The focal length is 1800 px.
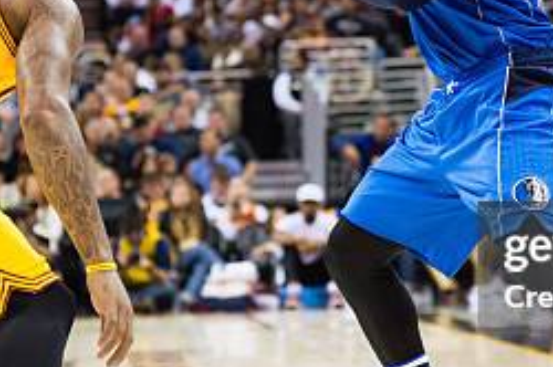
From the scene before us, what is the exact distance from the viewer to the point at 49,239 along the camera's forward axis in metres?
13.1

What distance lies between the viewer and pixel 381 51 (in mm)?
16736

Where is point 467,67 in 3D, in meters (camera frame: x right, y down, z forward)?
(0.50, -0.30, 4.65)

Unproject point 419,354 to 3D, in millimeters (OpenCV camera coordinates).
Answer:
(381, 458, 4804)

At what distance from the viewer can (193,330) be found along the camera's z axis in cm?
1149

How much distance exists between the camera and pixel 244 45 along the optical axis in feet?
54.5

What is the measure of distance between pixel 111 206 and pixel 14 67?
9772mm

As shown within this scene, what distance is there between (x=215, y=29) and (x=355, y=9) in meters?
1.34

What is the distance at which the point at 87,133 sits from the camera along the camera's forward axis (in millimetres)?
14577

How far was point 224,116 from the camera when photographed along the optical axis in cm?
1582

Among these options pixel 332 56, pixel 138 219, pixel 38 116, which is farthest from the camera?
pixel 332 56

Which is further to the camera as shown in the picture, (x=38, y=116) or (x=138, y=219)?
(x=138, y=219)

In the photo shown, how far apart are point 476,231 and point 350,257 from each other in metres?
0.34

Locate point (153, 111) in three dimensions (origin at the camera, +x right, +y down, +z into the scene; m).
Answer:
(-1.05, -0.62, 15.48)

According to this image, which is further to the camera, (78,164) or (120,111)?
(120,111)

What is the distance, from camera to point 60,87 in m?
3.56

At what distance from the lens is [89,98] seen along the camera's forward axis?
1512 centimetres

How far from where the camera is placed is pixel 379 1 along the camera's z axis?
14.6 feet

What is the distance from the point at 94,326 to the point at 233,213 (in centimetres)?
223

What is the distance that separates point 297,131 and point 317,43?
33.2 inches

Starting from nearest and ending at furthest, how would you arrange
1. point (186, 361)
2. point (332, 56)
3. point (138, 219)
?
point (186, 361) → point (138, 219) → point (332, 56)

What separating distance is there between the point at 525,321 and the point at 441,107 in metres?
6.23
